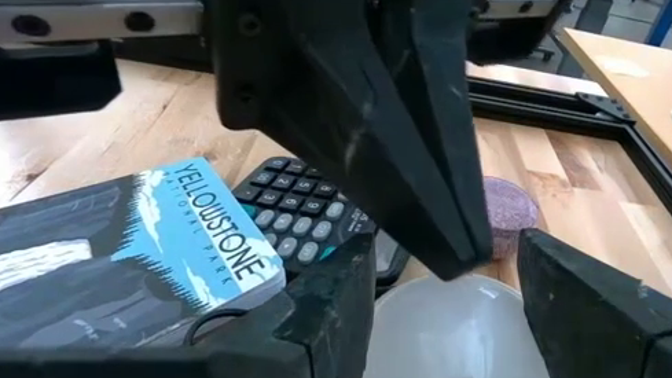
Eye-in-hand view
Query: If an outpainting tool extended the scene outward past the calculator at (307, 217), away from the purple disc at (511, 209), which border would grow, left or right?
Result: Left.
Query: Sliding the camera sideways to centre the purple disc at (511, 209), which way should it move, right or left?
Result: Right.
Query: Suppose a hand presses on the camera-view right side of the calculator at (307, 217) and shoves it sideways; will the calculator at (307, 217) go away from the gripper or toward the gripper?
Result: Away from the gripper.
